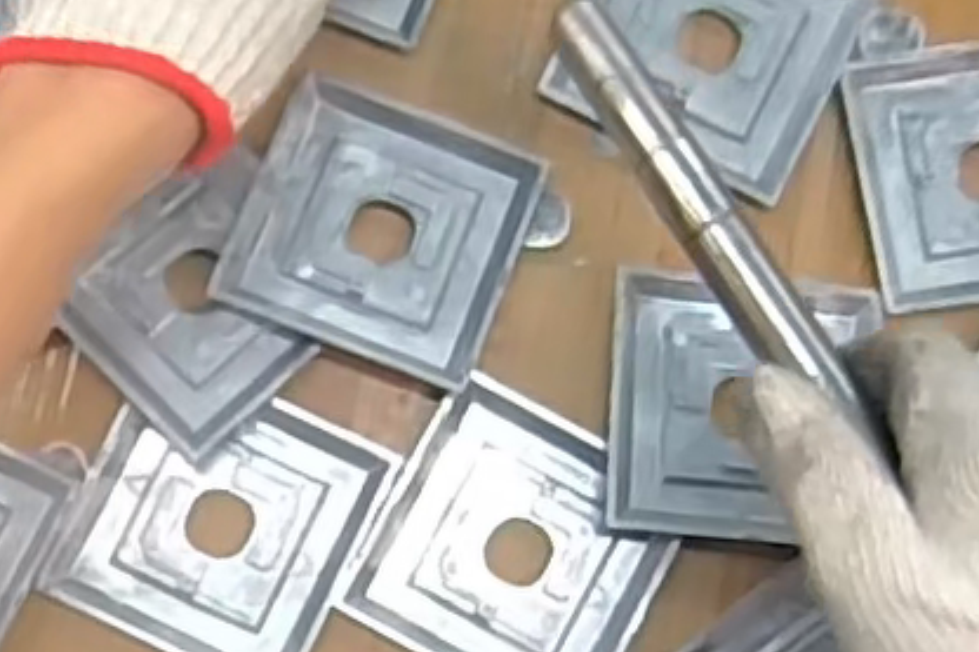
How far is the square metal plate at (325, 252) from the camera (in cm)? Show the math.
Edges: (253, 181), (507, 280)
True span ~ 9.1 cm
Span in the image = sqrt((507 - 253)**2 + (280 - 181)**2) = 273 px
Focal length ~ 1370 px
Distance from the camera = focal length * true span / span in the image = 1370 * 9.1 / 273 = 45.7 cm
